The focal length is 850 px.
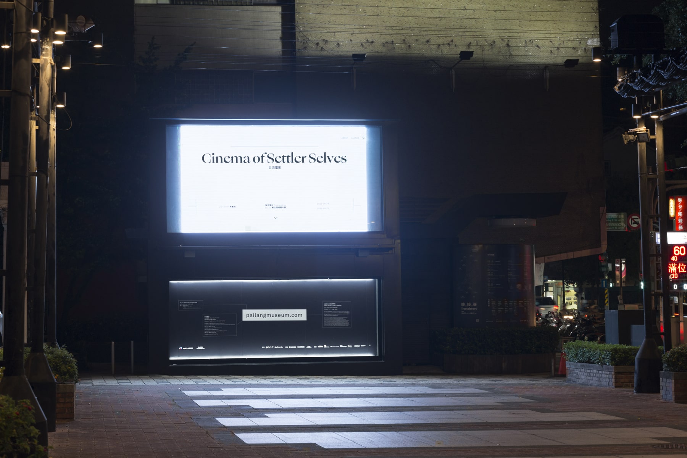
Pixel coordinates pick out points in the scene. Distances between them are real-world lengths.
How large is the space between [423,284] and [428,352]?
1915 mm

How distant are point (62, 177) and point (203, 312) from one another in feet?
20.9

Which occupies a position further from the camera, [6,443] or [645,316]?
[645,316]

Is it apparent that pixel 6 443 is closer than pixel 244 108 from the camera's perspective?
Yes

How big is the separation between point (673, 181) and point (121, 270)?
61.9 ft

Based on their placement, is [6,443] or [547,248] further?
[547,248]

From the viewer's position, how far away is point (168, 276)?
21797 millimetres

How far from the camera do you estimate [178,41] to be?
27922mm

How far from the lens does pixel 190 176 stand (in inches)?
859

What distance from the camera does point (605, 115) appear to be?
2373 inches

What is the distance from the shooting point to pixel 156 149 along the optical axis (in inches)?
861

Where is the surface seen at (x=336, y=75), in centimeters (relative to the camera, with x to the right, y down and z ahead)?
(-21, -476, 2652)

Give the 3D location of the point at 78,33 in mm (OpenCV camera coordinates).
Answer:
(-5046, -3716, 16234)

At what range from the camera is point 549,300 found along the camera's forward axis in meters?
50.2

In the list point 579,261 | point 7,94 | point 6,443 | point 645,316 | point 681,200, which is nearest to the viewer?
point 6,443

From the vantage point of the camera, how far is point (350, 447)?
11.0 metres

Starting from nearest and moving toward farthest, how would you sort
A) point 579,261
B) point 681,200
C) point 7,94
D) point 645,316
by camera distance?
point 7,94
point 645,316
point 681,200
point 579,261

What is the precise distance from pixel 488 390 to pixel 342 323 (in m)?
5.22

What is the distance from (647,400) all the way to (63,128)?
695 inches

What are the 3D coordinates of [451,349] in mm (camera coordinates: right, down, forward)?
(2888, 3225, 22766)

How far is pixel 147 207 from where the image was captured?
25188 mm

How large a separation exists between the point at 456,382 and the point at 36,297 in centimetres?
1094

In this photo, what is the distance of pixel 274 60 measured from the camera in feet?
90.6
